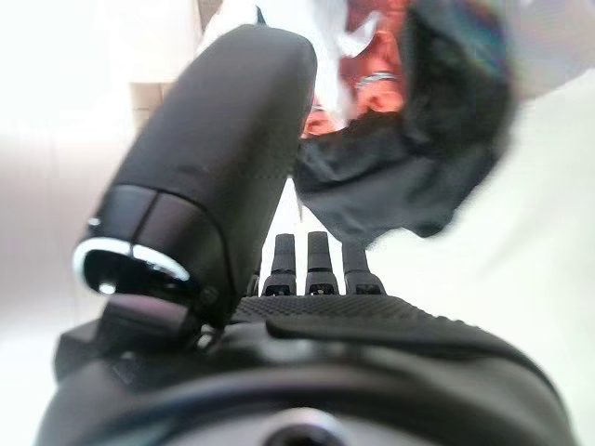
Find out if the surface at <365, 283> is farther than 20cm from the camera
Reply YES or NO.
NO.
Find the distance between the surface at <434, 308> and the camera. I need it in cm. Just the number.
35.5
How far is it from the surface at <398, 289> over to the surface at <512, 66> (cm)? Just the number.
27.6
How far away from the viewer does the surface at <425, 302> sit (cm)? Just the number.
36.3
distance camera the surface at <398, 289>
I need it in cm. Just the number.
39.3
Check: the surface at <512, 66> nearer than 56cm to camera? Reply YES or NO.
YES.
